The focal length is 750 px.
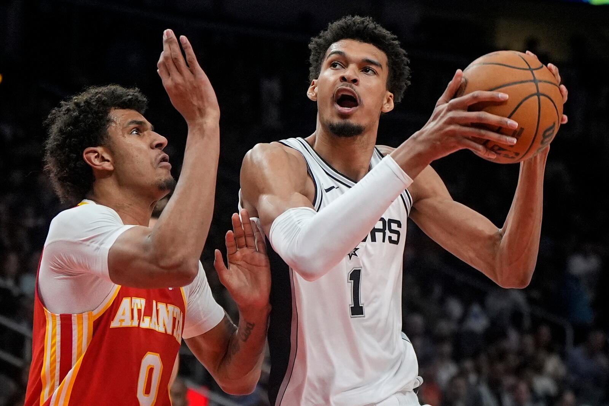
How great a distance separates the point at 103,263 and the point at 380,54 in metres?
1.78

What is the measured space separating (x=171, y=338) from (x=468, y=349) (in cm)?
748

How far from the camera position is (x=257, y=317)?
3.39 metres

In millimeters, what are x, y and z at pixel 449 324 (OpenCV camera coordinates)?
(1998, 1676, 10266)

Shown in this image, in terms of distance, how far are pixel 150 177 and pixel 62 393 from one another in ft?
3.10

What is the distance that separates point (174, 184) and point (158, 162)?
0.39 ft

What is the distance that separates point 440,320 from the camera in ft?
33.8

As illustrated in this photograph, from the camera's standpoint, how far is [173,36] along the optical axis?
2695 mm

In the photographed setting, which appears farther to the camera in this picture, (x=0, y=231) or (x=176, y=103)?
(x=0, y=231)

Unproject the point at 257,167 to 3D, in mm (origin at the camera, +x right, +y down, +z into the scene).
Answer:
(-206, -158, 3293)

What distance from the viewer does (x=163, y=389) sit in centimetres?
309

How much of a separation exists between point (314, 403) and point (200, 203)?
3.34 feet

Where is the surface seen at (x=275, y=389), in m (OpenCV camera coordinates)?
(-0.13, 0.83, 3.31)

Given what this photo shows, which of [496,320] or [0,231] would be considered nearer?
[0,231]

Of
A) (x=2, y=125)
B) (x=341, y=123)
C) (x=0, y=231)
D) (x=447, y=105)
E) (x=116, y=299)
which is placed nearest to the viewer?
(x=447, y=105)

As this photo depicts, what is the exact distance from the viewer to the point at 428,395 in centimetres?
848

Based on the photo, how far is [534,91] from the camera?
2674mm

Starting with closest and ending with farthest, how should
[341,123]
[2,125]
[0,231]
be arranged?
1. [341,123]
2. [0,231]
3. [2,125]

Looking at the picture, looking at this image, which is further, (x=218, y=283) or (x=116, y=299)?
(x=218, y=283)

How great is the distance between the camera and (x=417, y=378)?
11.2ft

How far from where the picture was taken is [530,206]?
10.8 ft

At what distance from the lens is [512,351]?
32.3 ft

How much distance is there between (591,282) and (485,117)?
9952mm
